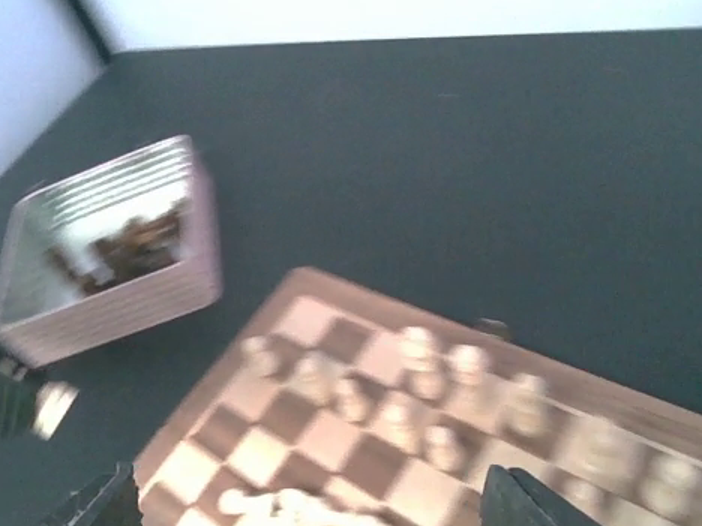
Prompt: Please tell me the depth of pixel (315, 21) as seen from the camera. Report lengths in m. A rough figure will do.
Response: 0.71 m

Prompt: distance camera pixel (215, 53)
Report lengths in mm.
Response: 750 mm

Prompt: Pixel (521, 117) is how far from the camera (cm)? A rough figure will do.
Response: 51 cm

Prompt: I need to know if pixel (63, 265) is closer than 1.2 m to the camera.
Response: yes

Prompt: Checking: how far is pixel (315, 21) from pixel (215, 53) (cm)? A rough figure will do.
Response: 14 cm

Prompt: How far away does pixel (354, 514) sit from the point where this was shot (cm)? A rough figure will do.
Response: 28 cm

